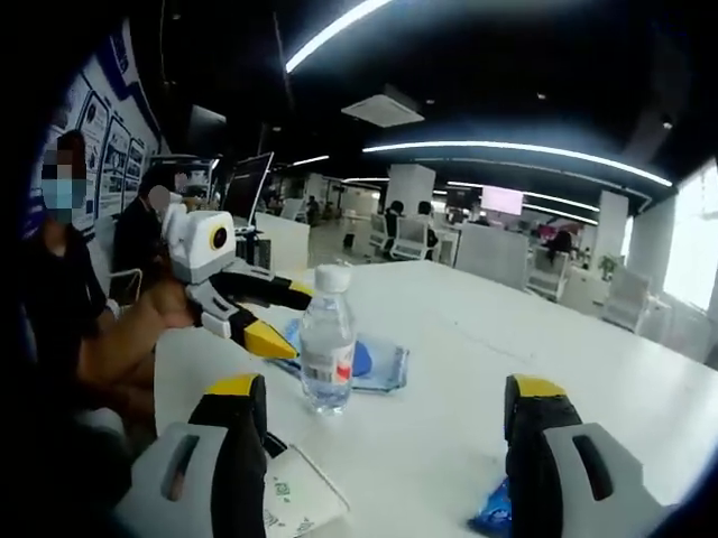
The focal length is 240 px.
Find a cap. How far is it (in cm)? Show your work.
Location: (332, 279)
Opposite edges: (315, 279), (350, 279)
Size in the image = 350 - 315 = 35 px
True size ≈ 3.1 cm
Distance = focal length × true size / size in the image = 240 × 3.1 / 35 = 21.3 cm
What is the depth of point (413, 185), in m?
4.79
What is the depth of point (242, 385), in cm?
8.0
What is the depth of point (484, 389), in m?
0.32
